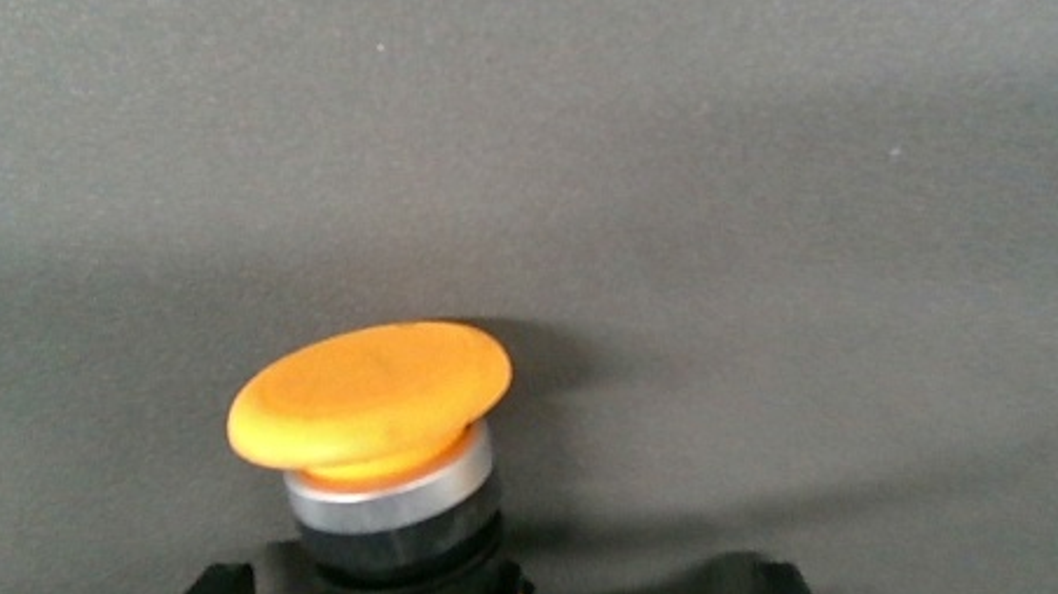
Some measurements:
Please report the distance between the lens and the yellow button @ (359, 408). 12.3cm.
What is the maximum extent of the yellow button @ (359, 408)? 4.0cm.
